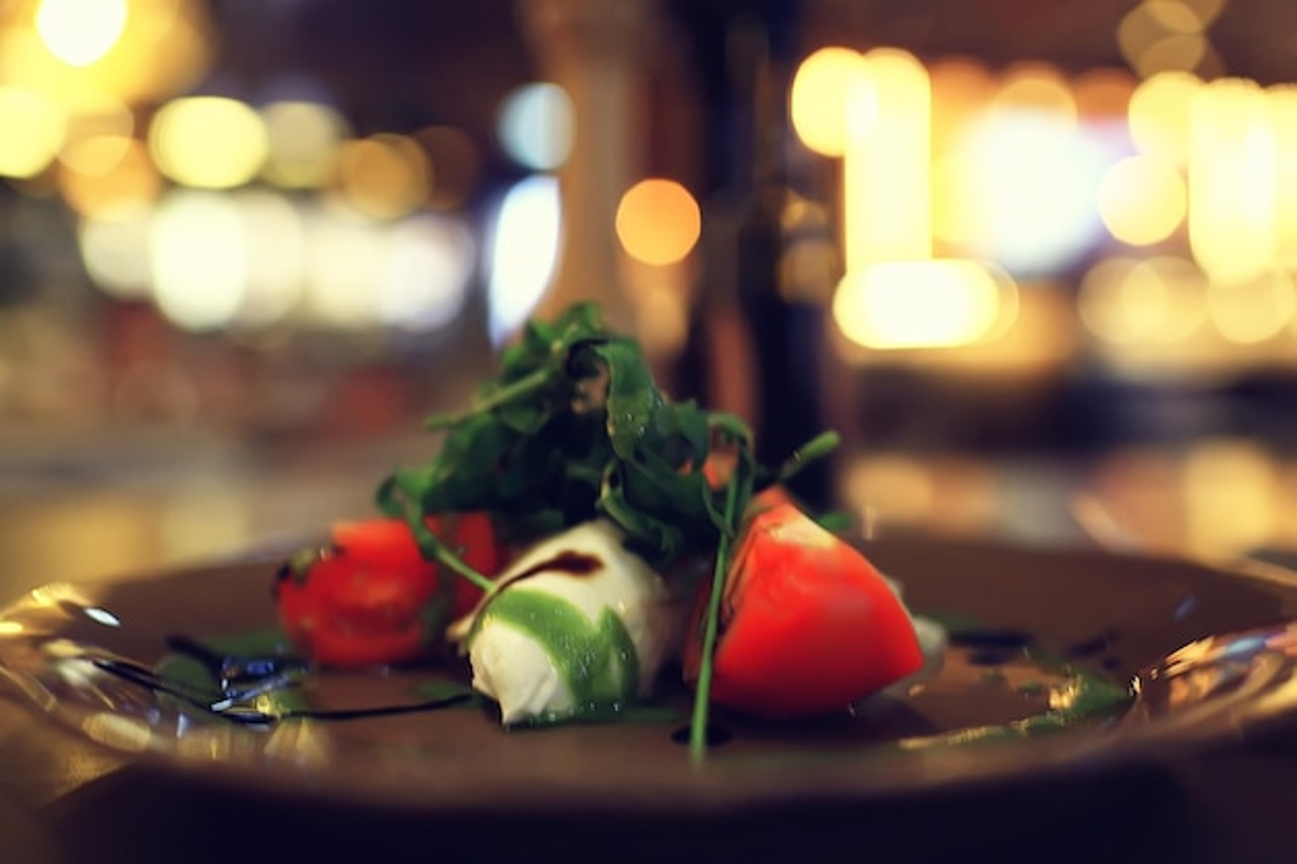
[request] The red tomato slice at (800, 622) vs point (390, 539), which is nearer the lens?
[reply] red tomato slice at (800, 622)
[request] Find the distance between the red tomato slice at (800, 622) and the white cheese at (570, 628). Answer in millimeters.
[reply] 50
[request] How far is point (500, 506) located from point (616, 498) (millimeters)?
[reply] 53
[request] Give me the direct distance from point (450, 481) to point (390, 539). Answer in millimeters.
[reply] 21
